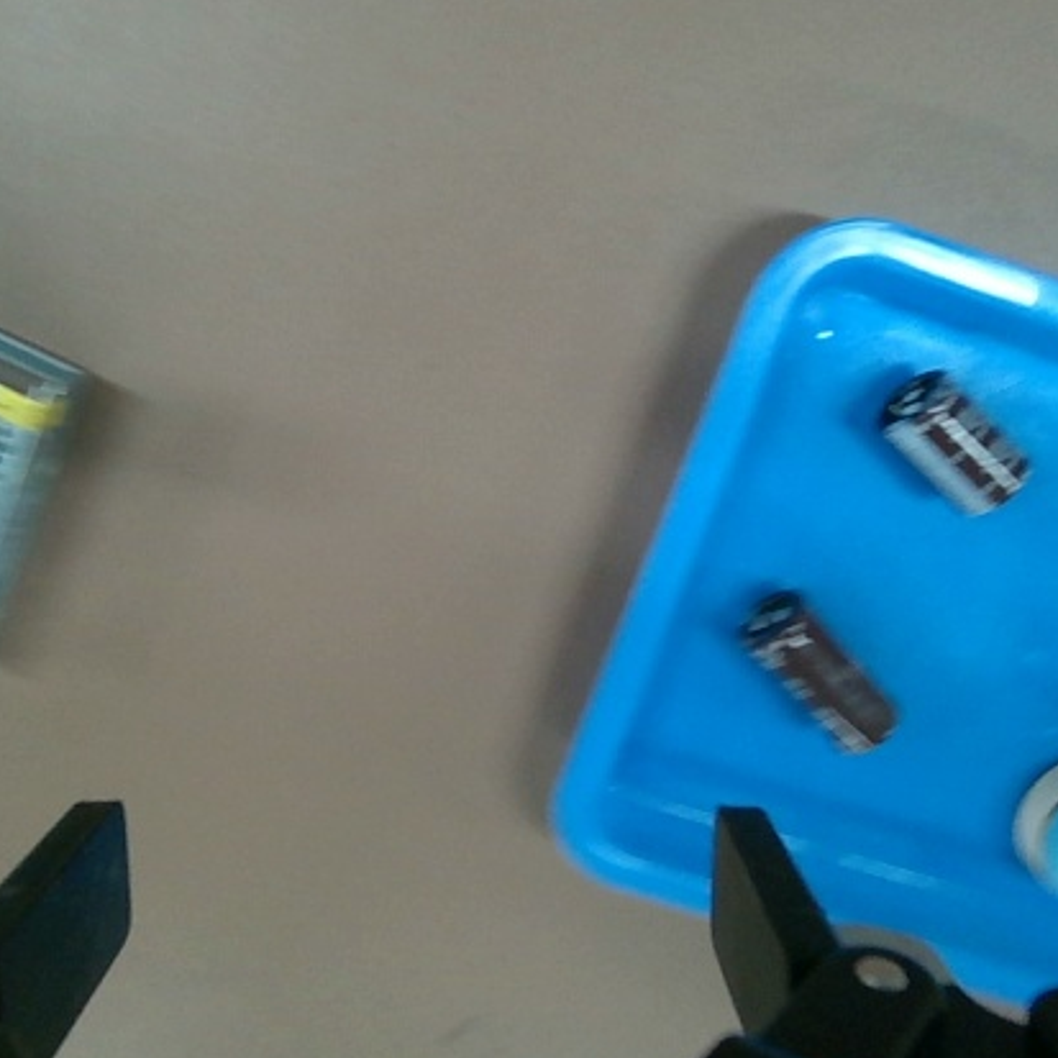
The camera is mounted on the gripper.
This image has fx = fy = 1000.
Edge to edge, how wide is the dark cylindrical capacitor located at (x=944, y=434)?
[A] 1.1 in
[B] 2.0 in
A

